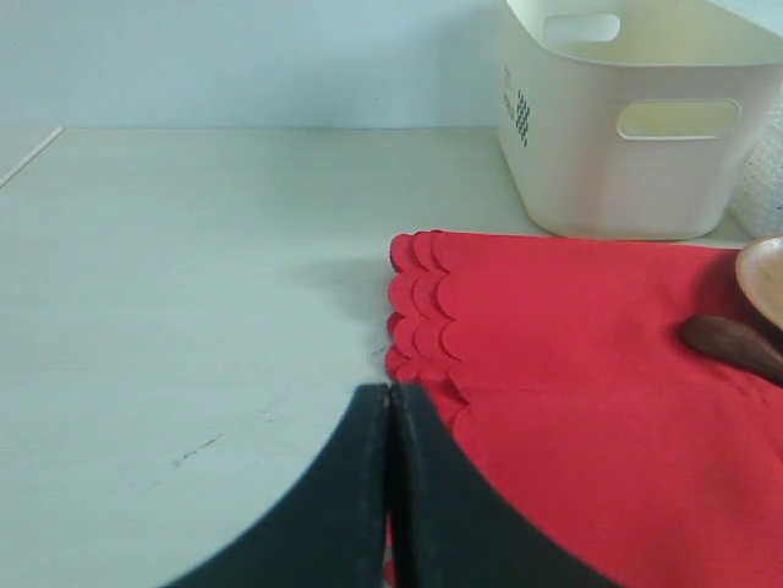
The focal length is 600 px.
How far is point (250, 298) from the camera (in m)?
0.42
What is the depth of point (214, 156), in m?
0.61
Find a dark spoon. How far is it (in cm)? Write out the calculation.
Position in the image: (718, 337)
Edges: (727, 363), (742, 325)
Apparent span = √((742 − 727)² + (363 − 325)²) = 41 px
True span ≈ 2.6 cm
Depth = focal length × true span ÷ apparent span = 600 × 2.6 ÷ 41 = 38.0 cm
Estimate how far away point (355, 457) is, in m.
0.09
